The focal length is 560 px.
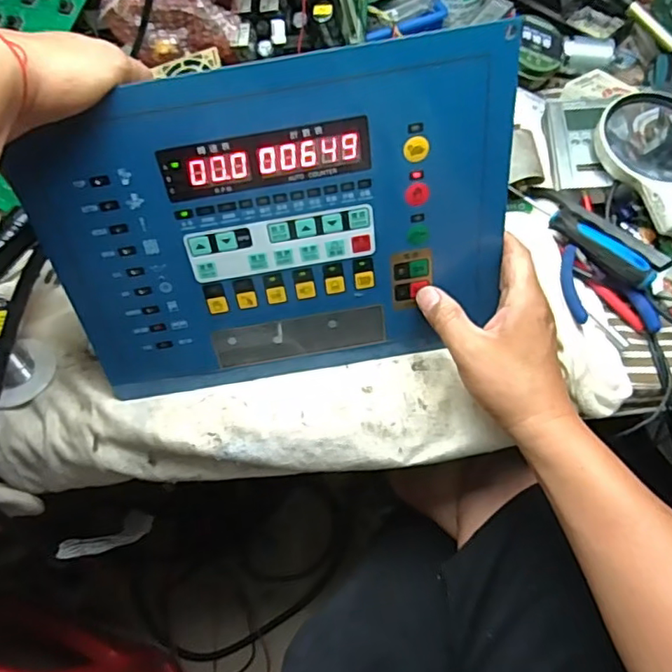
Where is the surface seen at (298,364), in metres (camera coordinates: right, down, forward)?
(-0.031, 0.023, 0.453)

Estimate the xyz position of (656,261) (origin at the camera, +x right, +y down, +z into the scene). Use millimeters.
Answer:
(248, -58, 445)

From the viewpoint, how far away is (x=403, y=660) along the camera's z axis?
0.454 m

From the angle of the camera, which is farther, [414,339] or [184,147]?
[414,339]

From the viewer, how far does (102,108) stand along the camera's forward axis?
315mm

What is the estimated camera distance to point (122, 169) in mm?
339

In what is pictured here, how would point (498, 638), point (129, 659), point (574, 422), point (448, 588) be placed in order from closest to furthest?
point (574, 422) → point (498, 638) → point (448, 588) → point (129, 659)

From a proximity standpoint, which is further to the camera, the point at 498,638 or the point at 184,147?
the point at 498,638

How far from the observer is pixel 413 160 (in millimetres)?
358

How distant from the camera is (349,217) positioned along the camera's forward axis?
14.85 inches

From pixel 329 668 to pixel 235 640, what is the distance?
0.612 m

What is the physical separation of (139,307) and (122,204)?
8.0cm

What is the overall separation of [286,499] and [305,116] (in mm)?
817

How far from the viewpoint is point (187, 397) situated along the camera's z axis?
0.446 m

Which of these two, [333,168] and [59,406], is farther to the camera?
[59,406]

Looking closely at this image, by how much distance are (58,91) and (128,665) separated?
0.849 meters

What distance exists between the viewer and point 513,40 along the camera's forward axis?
32.1cm

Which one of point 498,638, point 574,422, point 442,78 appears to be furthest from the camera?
point 498,638

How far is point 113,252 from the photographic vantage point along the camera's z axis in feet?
1.220

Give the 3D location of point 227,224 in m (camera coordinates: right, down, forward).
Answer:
(-0.072, -0.073, 0.370)

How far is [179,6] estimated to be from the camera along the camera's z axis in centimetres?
53.1

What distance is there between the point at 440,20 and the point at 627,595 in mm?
551

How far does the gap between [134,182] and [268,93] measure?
3.84 inches
